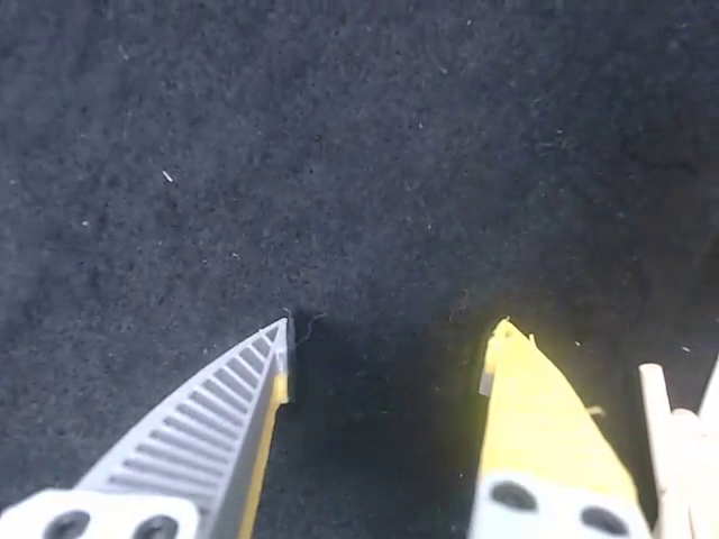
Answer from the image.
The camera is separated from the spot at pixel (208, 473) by 8.4 cm.
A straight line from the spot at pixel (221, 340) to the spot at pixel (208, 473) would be 4.7 cm long.
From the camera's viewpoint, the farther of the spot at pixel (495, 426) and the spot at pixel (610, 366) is the spot at pixel (610, 366).
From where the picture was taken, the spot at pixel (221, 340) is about 12.8 cm away.
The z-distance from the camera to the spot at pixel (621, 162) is 12.5 cm.
